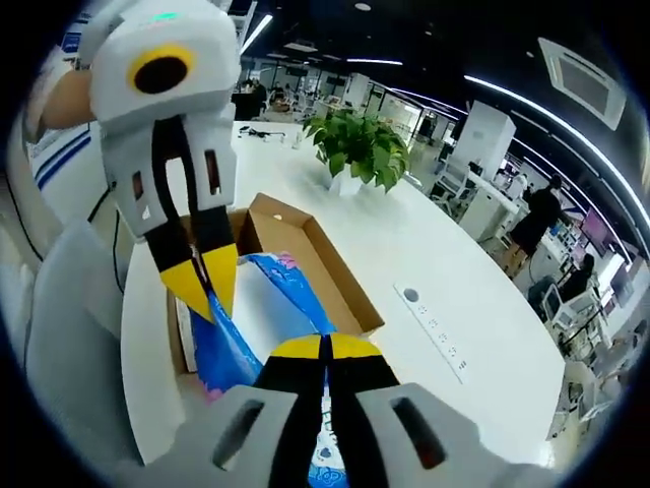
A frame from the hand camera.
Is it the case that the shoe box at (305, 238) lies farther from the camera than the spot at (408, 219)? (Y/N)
N
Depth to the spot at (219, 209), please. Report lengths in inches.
Looks like 4.2 in.
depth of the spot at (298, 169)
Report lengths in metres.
0.850 m from the camera.
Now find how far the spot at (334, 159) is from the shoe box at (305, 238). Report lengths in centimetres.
Straight line: 25.8 cm.
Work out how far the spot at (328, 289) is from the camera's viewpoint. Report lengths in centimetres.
Close to 38.2 cm.
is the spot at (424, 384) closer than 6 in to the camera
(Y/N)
N
